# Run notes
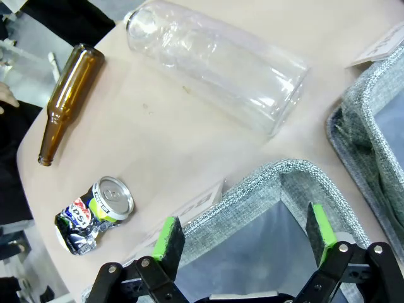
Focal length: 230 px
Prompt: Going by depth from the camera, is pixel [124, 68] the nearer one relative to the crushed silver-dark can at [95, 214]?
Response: no

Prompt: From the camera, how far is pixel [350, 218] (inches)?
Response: around 5.2 in

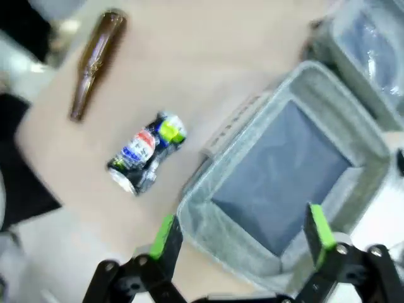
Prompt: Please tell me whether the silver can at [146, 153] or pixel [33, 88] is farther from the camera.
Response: pixel [33, 88]

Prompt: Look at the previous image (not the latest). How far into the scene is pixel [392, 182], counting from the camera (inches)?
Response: around 4.8 in

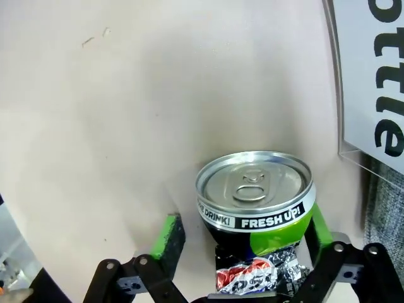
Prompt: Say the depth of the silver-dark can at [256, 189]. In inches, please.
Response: around 3.7 in

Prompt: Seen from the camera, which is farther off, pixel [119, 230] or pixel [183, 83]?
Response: pixel [119, 230]

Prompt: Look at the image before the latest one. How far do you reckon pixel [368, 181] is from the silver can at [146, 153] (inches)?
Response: around 14.2 in

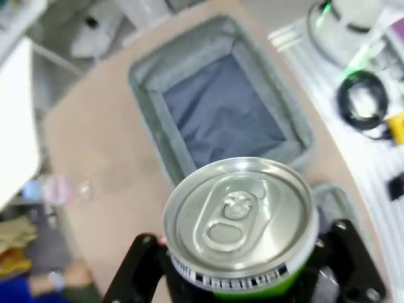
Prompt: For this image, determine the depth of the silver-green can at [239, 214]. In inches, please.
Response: around 3.4 in

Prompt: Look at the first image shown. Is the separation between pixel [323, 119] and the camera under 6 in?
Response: no

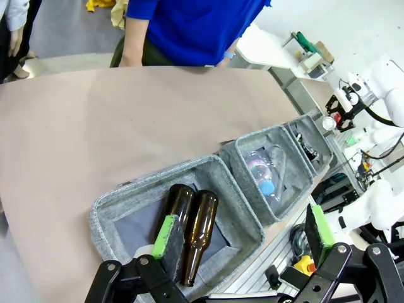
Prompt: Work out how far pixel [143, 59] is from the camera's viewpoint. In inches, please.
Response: around 29.1 in

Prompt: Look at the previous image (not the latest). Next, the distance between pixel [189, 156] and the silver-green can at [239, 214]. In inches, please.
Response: around 12.9 in

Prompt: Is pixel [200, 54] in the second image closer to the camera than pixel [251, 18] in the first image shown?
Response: no

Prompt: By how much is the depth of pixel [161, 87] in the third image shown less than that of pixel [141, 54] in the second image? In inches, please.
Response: 9.4 in

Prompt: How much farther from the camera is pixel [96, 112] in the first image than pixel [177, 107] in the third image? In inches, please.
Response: 7.6 in

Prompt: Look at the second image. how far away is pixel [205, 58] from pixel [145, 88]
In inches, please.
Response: around 4.4 in

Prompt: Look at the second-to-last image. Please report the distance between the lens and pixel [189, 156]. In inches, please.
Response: around 16.2 in

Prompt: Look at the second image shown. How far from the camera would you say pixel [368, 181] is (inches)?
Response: around 12.3 in

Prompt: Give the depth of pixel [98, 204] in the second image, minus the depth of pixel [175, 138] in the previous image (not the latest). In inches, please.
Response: -2.9 in

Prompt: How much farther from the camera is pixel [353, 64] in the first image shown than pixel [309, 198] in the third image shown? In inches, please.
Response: 4.8 in

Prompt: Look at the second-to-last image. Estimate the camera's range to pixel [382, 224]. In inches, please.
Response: around 17.0 in

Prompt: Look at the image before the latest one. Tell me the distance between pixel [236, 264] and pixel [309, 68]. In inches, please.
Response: around 23.5 in

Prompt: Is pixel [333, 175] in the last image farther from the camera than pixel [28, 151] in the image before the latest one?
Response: yes

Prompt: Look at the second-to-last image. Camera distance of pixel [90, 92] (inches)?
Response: around 20.2 in

